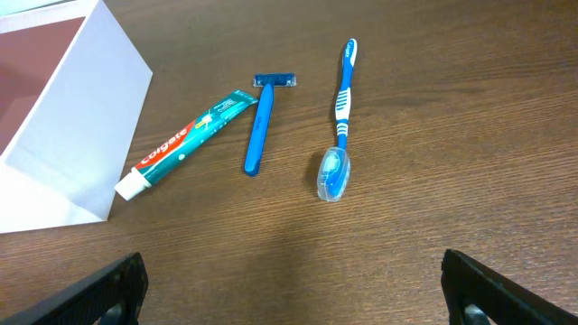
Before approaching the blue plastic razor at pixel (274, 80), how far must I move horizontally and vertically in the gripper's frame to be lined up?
1.4 centimeters to the left, 2.3 centimeters up

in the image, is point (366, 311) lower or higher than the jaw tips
lower

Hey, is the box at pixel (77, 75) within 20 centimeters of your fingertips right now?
no

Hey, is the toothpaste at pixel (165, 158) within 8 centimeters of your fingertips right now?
no

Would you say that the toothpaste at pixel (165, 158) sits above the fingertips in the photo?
yes

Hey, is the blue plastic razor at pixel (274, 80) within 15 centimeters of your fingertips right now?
no

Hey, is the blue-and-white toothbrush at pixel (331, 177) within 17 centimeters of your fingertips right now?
yes

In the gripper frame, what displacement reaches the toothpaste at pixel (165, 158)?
10.3 centimeters to the left, 2.9 centimeters down, 15.4 centimeters forward

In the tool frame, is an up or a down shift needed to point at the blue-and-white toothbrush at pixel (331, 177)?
down

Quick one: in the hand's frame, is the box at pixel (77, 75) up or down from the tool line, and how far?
3.8 centimeters up

